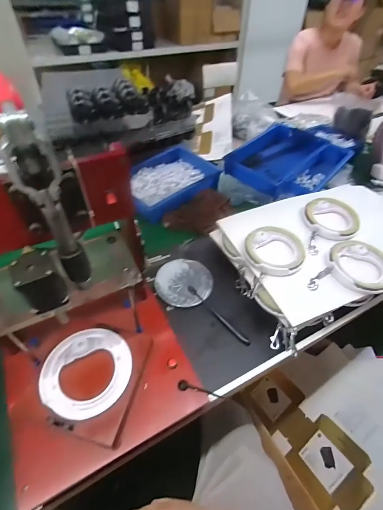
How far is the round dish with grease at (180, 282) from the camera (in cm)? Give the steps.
Edges: (154, 283), (213, 283)
Real span ≈ 14.0 cm
Span in pixels = 213 - 154 = 59 px
Focal length ≈ 270 px
Depth = focal length * real span / span in pixels = 270 * 14.0 / 59 = 64.1 cm
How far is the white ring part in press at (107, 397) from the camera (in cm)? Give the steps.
Edges: (39, 374), (131, 374)
Real span ≈ 14.5 cm
Span in pixels = 131 - 39 = 92 px
Depth = focal length * real span / span in pixels = 270 * 14.5 / 92 = 42.6 cm
